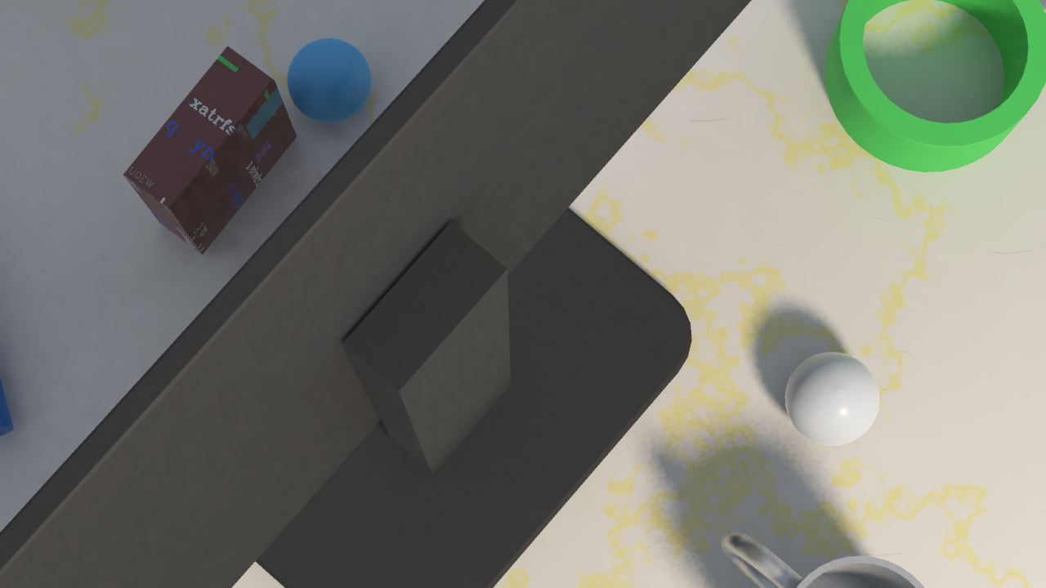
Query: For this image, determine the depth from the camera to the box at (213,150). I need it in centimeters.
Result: ~89.7cm
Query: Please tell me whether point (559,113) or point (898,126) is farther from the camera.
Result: point (898,126)
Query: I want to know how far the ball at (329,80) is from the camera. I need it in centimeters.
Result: ~96.1cm
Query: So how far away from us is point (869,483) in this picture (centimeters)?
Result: ~96.5cm
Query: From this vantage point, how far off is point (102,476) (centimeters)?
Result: ~55.4cm
